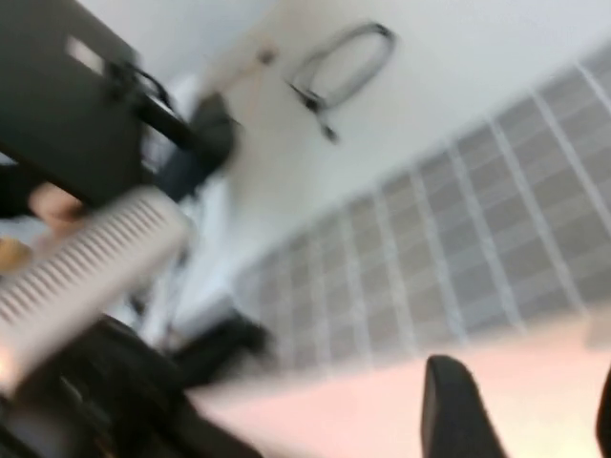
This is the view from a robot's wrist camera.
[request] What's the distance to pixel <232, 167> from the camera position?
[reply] 77.8 cm.
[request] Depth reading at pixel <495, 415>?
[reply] 36.9 cm, roughly.
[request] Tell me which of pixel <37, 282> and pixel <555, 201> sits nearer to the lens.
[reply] Pixel <37, 282> is the nearer one.
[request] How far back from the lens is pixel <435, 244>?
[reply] Close to 47.0 cm.
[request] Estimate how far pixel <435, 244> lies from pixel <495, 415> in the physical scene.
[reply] They're about 14.8 cm apart.
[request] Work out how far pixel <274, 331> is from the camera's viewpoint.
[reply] About 55.1 cm from the camera.
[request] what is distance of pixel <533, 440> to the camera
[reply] 34.6 cm, roughly.
